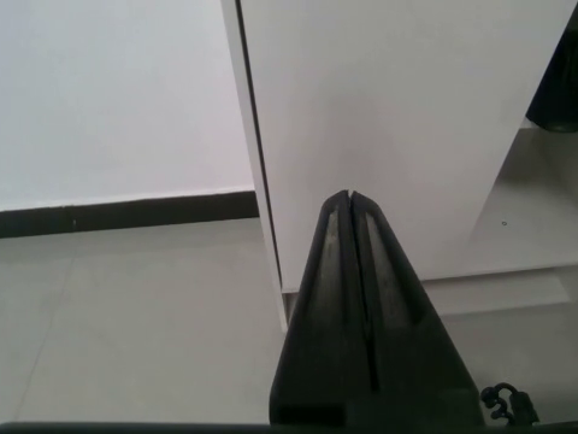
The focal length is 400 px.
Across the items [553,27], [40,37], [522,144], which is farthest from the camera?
[522,144]

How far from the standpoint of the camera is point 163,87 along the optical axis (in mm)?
499

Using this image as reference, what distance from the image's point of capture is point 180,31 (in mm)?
451

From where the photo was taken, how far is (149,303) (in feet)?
1.93

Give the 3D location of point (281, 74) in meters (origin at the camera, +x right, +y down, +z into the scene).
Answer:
(-0.005, -0.092, 0.252)

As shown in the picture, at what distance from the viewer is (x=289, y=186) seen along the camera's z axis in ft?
1.07

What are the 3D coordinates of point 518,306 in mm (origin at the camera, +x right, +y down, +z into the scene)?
(340, 133, 549)

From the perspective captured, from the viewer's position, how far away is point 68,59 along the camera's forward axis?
47.3cm

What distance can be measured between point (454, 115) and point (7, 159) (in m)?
0.59

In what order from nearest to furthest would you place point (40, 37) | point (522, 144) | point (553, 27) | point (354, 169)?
point (553, 27) < point (354, 169) < point (40, 37) < point (522, 144)

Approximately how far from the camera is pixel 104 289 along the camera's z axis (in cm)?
60.5

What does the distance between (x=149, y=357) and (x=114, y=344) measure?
0.06 metres

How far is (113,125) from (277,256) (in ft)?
1.00

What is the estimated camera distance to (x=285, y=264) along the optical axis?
1.339 feet

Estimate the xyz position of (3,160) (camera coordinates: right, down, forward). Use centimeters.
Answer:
(-39.9, -7.8, 56.8)

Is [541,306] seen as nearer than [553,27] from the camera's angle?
No

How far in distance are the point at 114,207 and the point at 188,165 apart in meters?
0.15

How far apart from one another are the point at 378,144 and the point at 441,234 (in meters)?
0.15

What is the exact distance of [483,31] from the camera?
0.24 m

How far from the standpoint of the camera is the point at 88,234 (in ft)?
2.19

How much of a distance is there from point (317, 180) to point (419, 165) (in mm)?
87

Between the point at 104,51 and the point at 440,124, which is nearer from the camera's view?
the point at 440,124

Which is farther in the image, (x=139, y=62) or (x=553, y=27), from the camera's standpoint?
(x=139, y=62)
